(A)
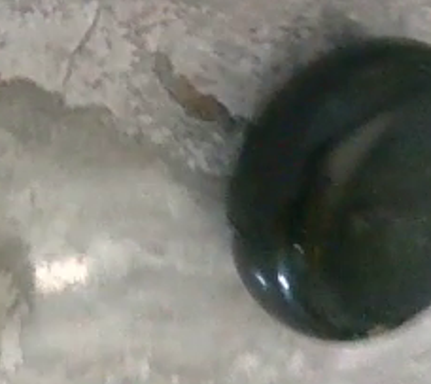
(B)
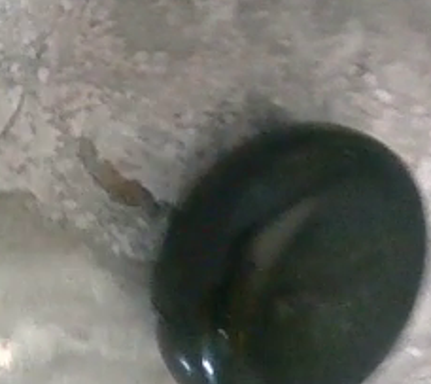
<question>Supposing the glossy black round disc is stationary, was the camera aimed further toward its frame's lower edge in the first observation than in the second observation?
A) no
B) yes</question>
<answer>B)</answer>
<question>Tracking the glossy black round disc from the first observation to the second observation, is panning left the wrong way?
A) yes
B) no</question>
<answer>B)</answer>
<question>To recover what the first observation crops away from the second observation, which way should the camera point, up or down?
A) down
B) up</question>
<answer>B)</answer>
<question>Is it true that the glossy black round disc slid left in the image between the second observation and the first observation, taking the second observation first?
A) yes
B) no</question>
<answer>B)</answer>
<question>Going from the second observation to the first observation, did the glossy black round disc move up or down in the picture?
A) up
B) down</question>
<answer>A)</answer>
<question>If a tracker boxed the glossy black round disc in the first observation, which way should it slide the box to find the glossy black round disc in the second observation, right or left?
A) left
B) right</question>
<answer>A)</answer>
